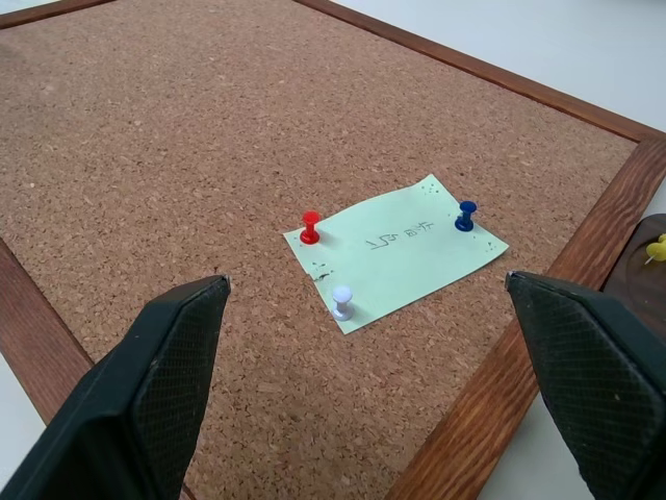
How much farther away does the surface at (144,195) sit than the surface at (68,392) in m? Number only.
0.056

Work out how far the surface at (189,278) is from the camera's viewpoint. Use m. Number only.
0.149

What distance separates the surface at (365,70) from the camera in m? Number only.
0.255

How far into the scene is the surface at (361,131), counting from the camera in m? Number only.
0.213

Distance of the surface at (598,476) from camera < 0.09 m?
yes

